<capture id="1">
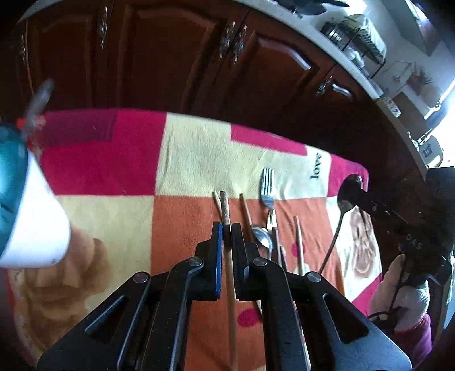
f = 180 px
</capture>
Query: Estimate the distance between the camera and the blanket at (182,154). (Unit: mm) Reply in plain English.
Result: It's 224 mm away.
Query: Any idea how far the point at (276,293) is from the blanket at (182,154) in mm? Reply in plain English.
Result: Best guess: 200 mm.
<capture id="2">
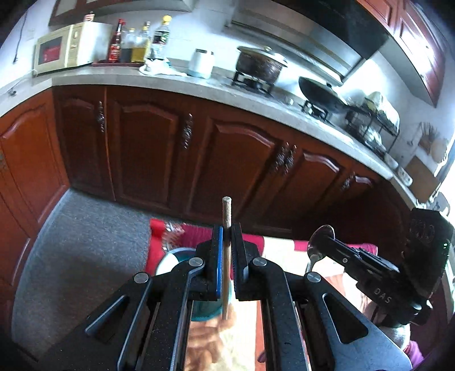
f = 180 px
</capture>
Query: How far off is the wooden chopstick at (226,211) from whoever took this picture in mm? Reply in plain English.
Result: 123 mm, roughly.
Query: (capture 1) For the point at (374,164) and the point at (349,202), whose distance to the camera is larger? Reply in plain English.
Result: The point at (374,164) is farther.
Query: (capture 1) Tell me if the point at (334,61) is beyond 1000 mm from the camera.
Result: nope
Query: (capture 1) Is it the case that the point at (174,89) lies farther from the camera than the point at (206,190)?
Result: yep
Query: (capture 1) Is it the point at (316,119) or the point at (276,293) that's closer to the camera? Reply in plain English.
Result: The point at (276,293) is nearer.
